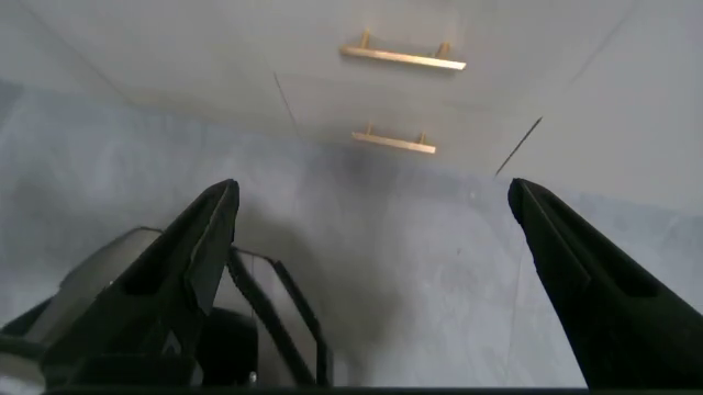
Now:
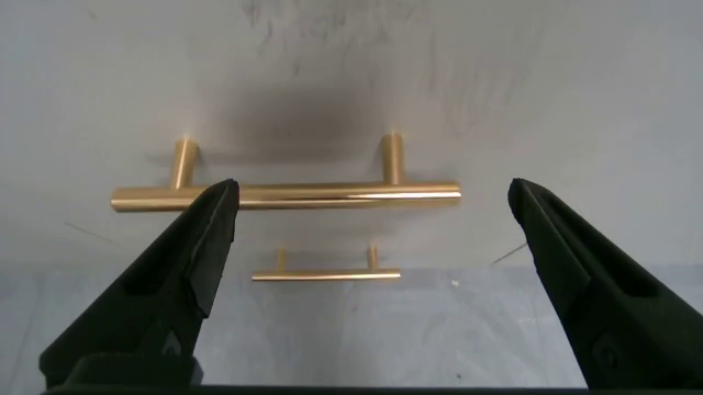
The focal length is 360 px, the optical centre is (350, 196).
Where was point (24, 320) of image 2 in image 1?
[192, 138]
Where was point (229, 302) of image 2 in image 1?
[318, 153]
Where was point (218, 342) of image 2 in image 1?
[308, 175]
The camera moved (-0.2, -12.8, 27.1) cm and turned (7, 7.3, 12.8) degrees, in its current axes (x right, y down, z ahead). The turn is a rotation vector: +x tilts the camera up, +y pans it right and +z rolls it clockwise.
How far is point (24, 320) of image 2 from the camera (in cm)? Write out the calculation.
Match in image 1: (192, 138)
Lens distortion: small
With the camera's turn undone = (192, 138) rotated by (-7, -7.3, -12.8) degrees = (131, 224)
Shift in x = 131 - 24 = 107 px
Pixels from centre = 131 - 350 = -219 px
Depth = (focal length * move right - pixels from centre * move ahead) / shift = (360 * (-0.2) - (-219) * 27.1) / 107 = (-72 - (-5934.9)) / 107 = 5862.9 / 107 = 54.8 cm
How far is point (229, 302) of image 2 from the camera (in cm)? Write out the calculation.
Match in image 1: (318, 153)
Lens distortion: small
With the camera's turn undone = (318, 153) rotated by (-7, -7.3, -12.8) degrees = (268, 210)
Shift in y = 210 - 302 = -92 px
Pixels from centre = 210 - 196 = 14 px
Depth = (focal length * move down - pixels from centre * move ahead) / shift = (360 * (-12.8) - 14 * 27.1) / (-92) = (-4608 - 379.4) / (-92) = -4987.4 / (-92) = 54.2 cm
